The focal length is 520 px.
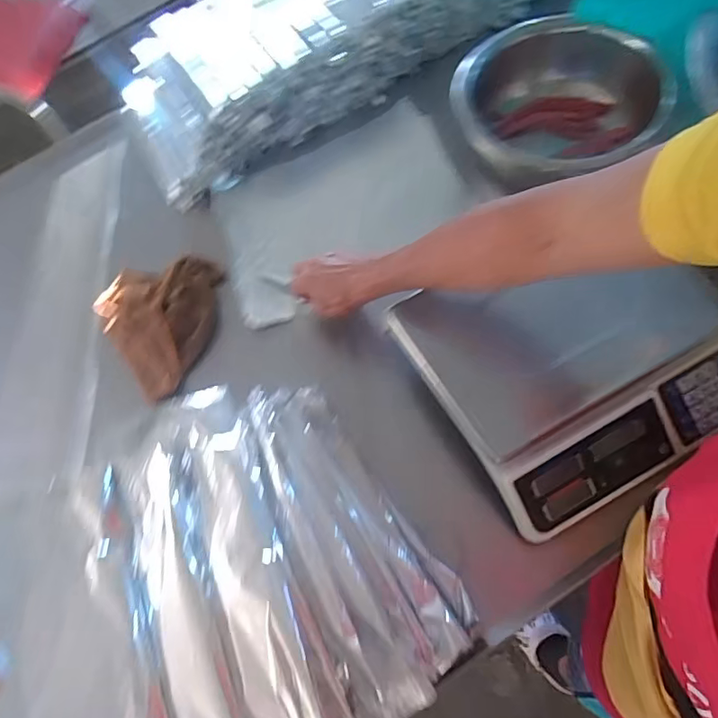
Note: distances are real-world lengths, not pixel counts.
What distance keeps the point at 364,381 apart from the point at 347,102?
0.500 metres

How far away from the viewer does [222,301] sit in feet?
2.586

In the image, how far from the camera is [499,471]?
0.549m

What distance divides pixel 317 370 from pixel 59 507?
38.6 cm

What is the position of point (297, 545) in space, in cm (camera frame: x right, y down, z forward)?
(-6.1, 18.4, 49.7)

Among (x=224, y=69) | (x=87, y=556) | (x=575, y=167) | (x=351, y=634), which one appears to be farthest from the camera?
(x=224, y=69)

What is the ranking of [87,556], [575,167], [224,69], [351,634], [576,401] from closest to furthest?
[351,634]
[87,556]
[576,401]
[575,167]
[224,69]

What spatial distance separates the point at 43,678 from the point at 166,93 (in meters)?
0.854

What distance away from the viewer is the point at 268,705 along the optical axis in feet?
1.445

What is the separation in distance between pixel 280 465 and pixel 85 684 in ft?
0.858

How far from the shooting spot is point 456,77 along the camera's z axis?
0.855 meters

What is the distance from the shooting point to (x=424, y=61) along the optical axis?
0.966m

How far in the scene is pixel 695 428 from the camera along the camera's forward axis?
584 millimetres

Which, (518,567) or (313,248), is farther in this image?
(313,248)

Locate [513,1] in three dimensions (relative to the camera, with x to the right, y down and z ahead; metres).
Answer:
(0.281, -0.651, 0.982)

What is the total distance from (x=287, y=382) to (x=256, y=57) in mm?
543

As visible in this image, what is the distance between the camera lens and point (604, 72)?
805 millimetres

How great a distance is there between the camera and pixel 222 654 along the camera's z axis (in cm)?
46.1

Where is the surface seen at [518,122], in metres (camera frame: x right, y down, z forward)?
(0.262, -0.386, 0.871)

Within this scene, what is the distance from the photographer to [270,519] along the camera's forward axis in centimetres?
50.9

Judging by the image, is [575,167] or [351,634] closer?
[351,634]

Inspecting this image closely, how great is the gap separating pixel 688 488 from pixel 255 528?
370 mm
